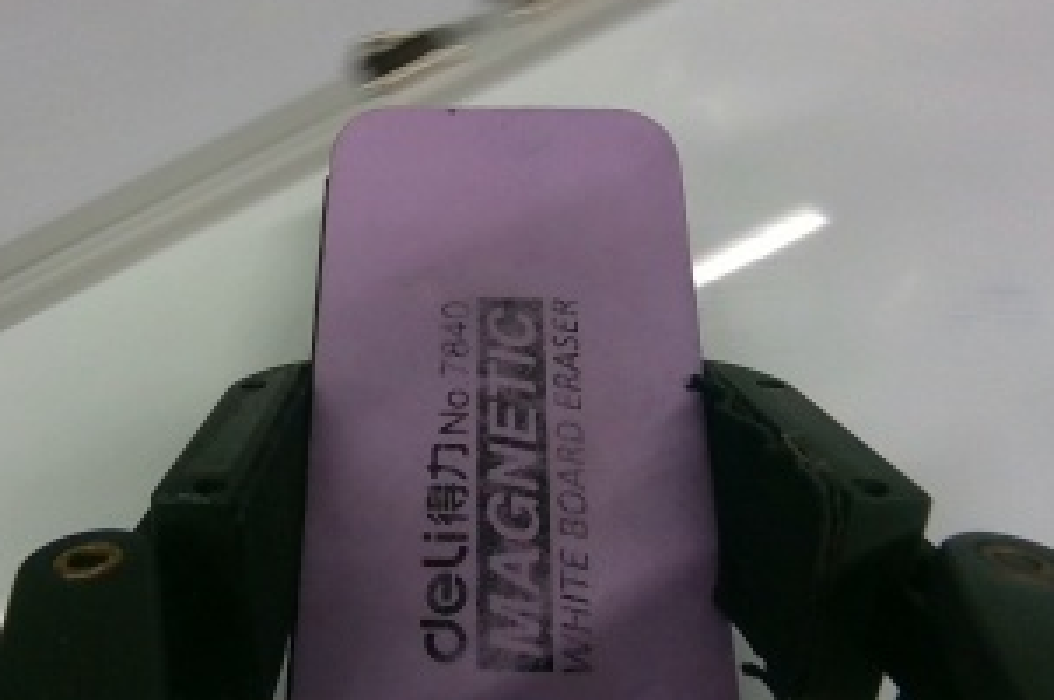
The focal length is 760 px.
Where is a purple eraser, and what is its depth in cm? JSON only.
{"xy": [516, 659], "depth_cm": 7.8}
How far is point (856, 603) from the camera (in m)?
0.066
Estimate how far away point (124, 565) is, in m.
0.064
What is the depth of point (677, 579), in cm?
8.1
